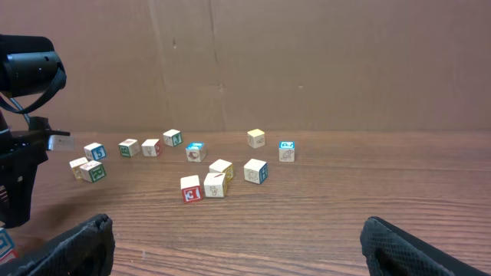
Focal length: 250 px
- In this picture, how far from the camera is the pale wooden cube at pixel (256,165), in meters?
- 0.433 meters
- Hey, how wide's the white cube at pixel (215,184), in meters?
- 0.036 meters
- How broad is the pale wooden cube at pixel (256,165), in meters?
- 0.041 meters
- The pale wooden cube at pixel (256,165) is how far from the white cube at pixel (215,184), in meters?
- 0.080 meters
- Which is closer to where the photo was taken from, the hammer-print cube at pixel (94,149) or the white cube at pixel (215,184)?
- The white cube
